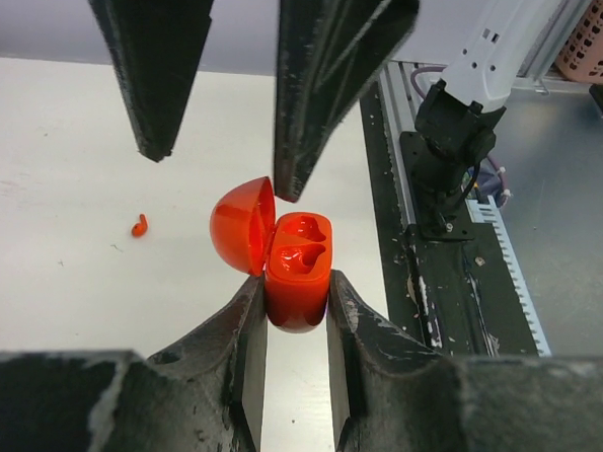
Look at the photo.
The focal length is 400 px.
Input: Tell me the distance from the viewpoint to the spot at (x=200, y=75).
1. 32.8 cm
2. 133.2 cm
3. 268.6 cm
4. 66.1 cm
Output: 4
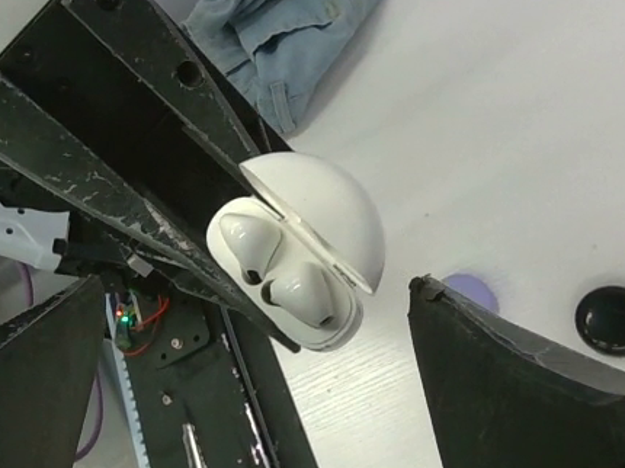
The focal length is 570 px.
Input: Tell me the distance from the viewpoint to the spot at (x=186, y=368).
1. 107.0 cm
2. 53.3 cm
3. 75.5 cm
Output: 2
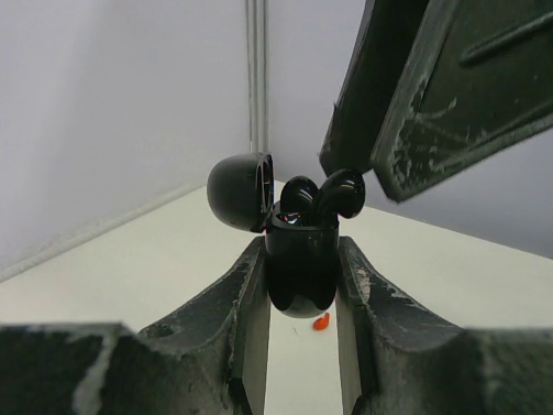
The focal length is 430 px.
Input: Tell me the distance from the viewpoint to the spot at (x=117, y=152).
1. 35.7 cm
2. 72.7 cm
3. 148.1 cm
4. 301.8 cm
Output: 2
